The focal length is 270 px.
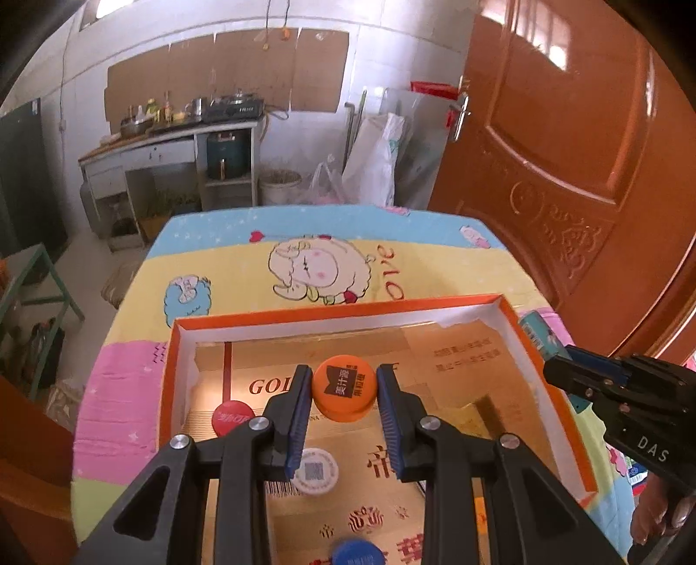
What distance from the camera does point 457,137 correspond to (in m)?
0.72

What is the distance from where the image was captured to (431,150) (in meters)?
1.23

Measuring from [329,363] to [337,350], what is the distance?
0.09 meters

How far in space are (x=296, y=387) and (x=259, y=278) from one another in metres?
0.18

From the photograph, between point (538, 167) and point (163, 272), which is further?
point (538, 167)

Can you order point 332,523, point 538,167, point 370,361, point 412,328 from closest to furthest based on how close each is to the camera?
point 332,523 < point 370,361 < point 412,328 < point 538,167

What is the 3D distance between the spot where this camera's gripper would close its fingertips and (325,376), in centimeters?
1.7

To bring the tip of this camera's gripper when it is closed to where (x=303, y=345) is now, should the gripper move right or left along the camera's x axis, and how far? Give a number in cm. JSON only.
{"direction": "left", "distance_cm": 3.3}

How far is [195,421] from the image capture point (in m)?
0.15

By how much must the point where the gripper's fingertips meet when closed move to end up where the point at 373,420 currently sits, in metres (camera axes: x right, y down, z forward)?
(0.019, 0.044, 0.037)

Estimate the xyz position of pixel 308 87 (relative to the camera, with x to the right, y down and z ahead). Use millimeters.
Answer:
(-249, -1443, 1333)

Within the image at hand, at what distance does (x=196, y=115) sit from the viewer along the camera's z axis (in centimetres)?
120.1

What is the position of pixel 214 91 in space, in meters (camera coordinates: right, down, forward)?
(-0.870, -1.402, 1.184)

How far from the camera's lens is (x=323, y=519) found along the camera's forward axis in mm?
120

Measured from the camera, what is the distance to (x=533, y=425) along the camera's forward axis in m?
0.17

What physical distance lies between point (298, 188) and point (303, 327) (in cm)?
154.0

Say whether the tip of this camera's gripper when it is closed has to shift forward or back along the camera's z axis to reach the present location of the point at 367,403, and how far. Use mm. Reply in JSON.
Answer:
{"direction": "back", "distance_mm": 20}

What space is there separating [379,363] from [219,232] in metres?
0.26

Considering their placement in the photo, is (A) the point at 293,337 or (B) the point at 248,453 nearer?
(B) the point at 248,453

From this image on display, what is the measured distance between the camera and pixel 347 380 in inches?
4.55

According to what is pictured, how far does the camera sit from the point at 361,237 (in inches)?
13.10

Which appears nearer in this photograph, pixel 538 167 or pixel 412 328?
pixel 412 328

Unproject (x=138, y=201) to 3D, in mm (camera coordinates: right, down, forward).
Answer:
(-1329, -652, 1233)

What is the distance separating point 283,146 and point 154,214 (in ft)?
3.25

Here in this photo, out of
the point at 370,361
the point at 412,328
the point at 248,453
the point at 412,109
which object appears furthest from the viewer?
the point at 412,109

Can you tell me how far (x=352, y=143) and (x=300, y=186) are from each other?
0.52 m

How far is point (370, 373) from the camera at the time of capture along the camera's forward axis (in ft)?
0.39
